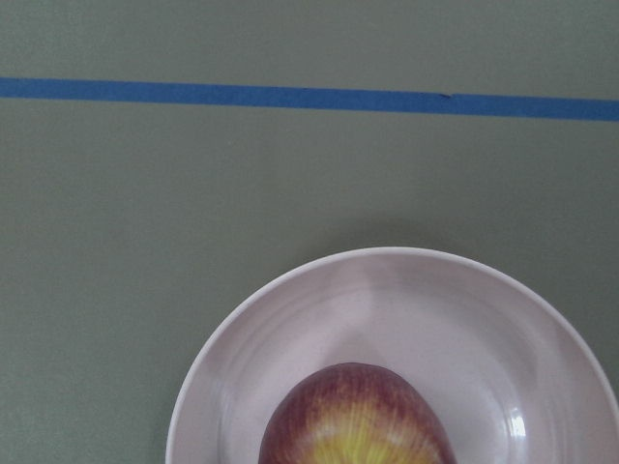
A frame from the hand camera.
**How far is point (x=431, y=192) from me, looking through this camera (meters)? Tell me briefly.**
The depth is 0.21 metres.

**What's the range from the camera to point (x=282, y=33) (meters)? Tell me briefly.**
0.21 metres from the camera.

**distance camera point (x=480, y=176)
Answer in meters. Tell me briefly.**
0.21 metres from the camera.

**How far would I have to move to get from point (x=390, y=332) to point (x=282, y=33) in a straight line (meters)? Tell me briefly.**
Just about 0.15 metres.

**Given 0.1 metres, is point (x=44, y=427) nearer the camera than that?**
no

